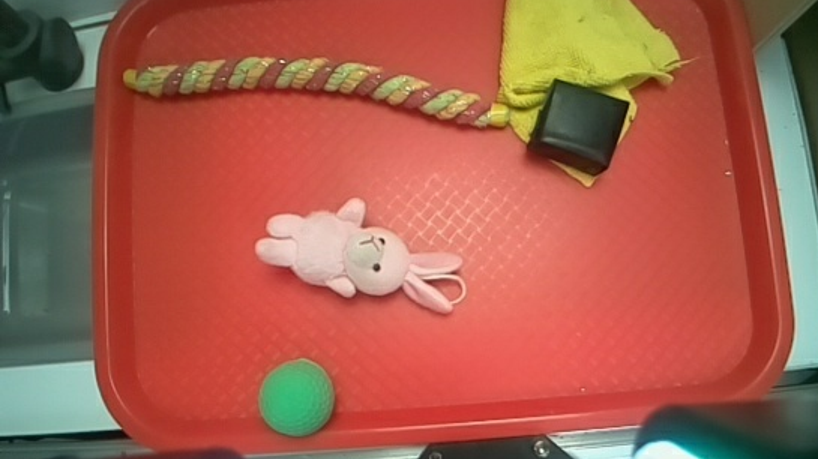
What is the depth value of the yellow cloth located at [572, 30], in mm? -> 286 millimetres.
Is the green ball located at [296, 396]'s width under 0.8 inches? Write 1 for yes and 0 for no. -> 0
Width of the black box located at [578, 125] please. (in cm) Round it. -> 5 centimetres.
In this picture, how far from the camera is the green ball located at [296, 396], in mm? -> 263 millimetres.
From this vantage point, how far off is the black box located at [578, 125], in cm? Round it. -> 27 centimetres.
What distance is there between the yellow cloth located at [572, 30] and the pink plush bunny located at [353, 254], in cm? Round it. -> 18 centimetres.
